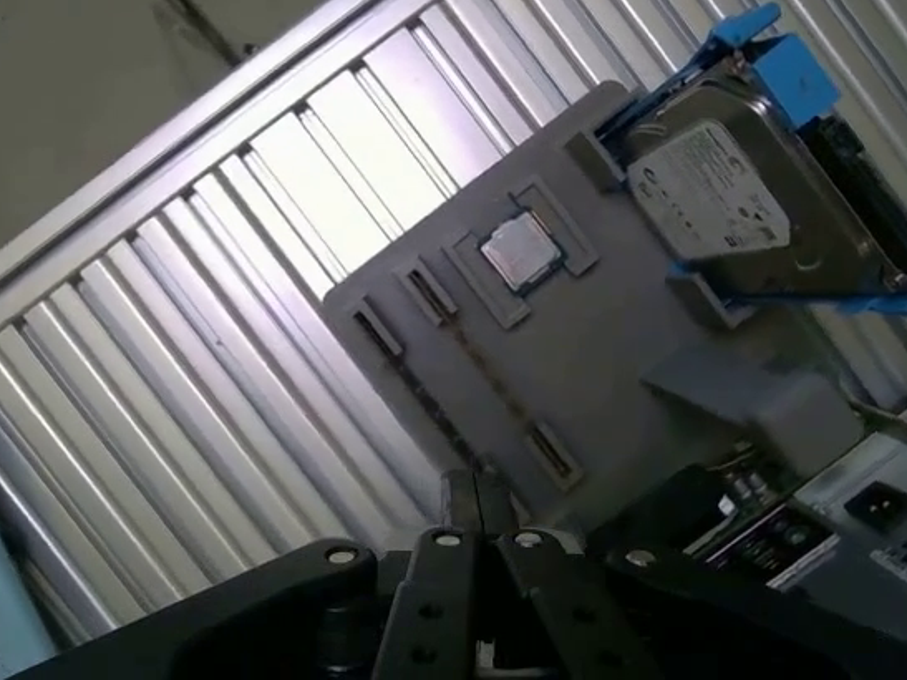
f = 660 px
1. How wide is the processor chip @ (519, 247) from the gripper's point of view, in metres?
about 0.033 metres
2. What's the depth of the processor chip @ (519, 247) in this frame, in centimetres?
about 34.8 centimetres
